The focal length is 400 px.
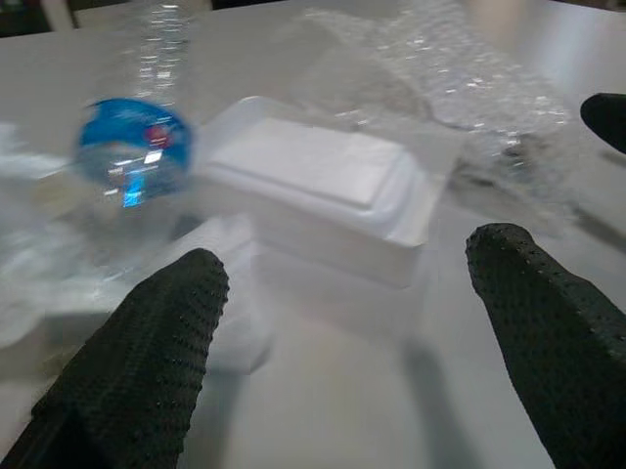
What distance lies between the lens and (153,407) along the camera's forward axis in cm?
6.2

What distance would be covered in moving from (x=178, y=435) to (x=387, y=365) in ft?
0.351

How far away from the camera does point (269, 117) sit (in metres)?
0.254

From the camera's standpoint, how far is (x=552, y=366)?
68 millimetres

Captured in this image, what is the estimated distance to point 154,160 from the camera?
174 millimetres

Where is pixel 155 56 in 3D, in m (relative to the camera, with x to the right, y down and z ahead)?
(-0.078, -0.087, 0.194)

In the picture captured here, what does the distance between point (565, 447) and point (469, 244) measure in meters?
0.051

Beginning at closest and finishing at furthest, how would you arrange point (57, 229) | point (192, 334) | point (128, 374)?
point (128, 374), point (192, 334), point (57, 229)

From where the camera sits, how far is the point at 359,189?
0.202m

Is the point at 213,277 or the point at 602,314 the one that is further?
the point at 213,277

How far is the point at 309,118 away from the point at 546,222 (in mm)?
154

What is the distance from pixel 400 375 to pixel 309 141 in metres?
0.139

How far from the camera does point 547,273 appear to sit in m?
0.074

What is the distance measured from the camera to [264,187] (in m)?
0.209

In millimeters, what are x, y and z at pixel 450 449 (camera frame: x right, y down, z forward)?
(46, 73, 136)

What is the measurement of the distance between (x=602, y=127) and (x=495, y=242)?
167 millimetres

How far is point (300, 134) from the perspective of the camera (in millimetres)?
240

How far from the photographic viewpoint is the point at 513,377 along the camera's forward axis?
0.259 feet

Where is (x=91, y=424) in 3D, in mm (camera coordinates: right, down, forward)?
(-29, 25, 52)

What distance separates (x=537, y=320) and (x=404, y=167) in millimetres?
157

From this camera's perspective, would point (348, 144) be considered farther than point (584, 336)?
Yes

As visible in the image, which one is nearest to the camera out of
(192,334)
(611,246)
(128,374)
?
(128,374)

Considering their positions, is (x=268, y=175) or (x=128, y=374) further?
(x=268, y=175)
